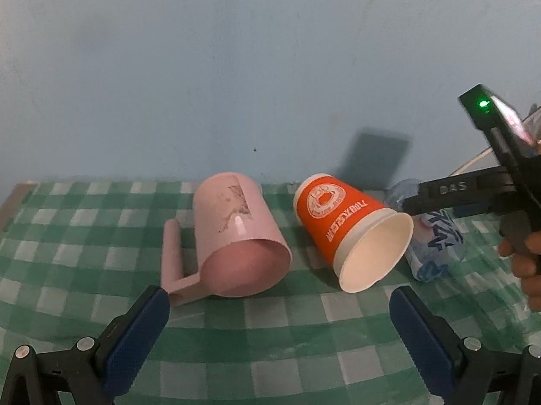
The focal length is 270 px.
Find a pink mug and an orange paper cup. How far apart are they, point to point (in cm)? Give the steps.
Pink mug: at (242, 250), depth ≈ 22.0 cm
Orange paper cup: at (360, 235), depth ≈ 19.4 cm
Gap across the image ≈ 9.4 cm
Depth gap = 22.0 − 19.4 = 2.6 cm
Total distance = √(gap across the image² + depth gap²) = √(9.4² + 2.6²) = 9.8 cm
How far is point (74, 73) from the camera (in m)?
0.209
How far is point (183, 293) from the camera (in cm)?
18.9
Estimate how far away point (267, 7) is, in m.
0.211
